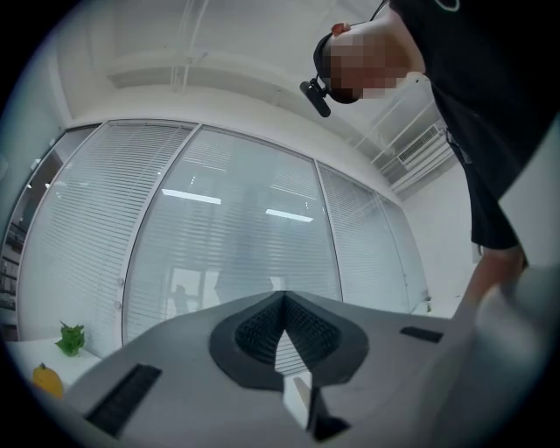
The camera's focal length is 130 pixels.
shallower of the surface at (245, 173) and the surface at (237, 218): The surface at (237, 218)
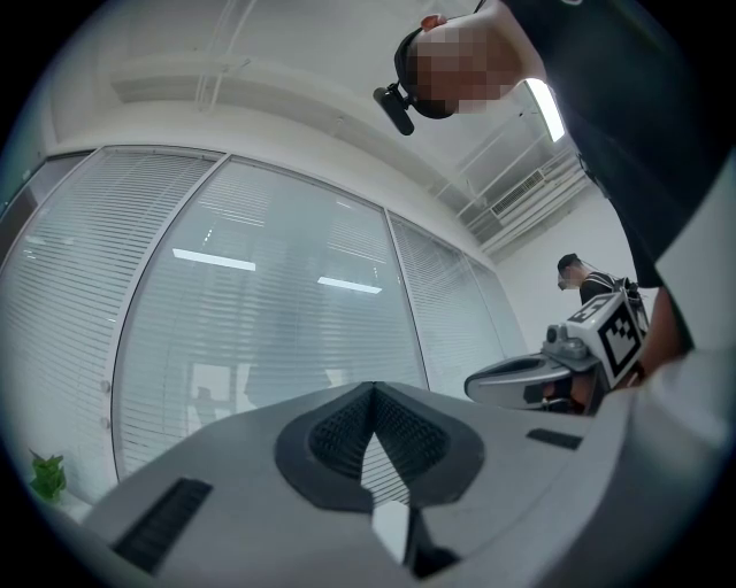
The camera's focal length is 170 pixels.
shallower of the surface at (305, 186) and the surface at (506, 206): The surface at (305, 186)
